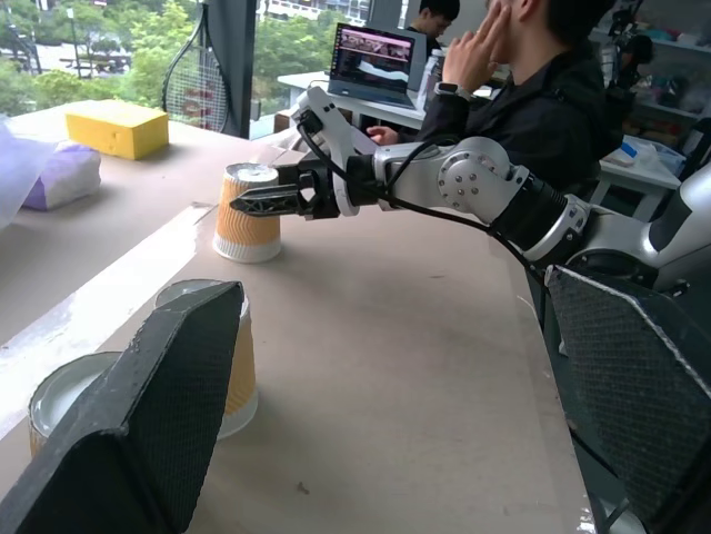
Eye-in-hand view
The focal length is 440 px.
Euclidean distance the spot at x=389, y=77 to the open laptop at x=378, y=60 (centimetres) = 6
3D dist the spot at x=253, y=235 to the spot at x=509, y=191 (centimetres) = 24
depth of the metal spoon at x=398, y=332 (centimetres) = No metal spoon in view.
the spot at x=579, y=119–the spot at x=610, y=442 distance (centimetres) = 90
